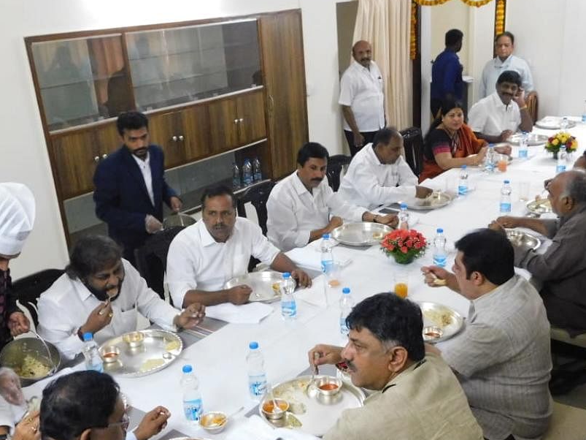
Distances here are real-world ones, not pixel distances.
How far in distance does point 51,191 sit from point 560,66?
610 cm

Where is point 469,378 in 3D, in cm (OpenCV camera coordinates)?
(67, 61, 232)

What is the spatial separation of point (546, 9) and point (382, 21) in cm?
192

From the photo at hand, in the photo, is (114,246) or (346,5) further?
(346,5)

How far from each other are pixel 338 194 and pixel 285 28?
9.32ft

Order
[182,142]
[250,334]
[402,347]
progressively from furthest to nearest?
[182,142] → [250,334] → [402,347]

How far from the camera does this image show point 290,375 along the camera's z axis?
2.38m

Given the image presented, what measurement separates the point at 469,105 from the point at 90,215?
5958 mm

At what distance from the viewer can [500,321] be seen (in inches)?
87.5

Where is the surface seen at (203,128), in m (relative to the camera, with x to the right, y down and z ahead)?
(-0.84, -0.85, 5.74)

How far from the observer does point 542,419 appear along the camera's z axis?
234 cm

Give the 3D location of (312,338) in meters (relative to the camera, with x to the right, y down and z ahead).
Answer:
(0.09, 0.52, 2.66)

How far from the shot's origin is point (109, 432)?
1.54m

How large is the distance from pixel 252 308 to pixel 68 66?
113 inches

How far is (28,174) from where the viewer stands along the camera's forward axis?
4.45 metres

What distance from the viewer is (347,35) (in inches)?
338

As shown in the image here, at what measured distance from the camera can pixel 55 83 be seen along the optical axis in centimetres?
466

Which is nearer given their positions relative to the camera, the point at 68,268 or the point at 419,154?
the point at 68,268

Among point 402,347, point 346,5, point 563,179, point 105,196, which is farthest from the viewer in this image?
point 346,5

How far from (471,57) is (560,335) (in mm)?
7031

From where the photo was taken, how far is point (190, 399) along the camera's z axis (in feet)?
6.92

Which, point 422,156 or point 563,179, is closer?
point 563,179

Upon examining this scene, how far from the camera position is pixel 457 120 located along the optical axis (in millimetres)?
5367
